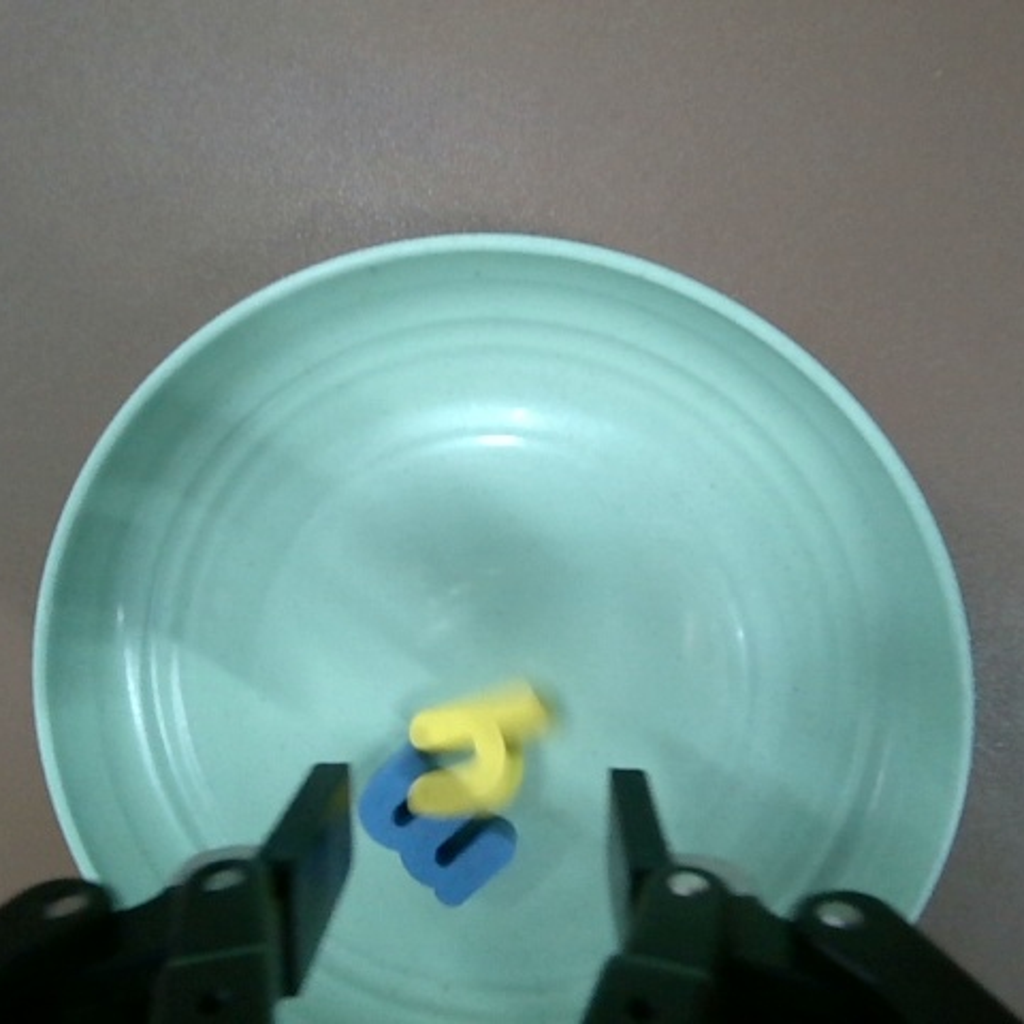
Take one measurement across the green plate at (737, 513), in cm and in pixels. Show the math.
Real size ≈ 19.5 cm
Opposite edges: (35, 629), (967, 629)
Apparent size = 967 - 35 = 932 px
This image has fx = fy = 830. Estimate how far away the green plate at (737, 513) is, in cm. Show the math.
Depth = focal length * real size / apparent size = 830 * 19.5 / 932 = 17.4 cm
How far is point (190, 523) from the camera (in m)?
0.189
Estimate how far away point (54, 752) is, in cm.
18.3
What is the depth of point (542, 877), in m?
0.201
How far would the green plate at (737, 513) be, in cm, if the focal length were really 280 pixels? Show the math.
Depth = focal length * real size / apparent size = 280 * 19.5 / 932 = 5.9 cm
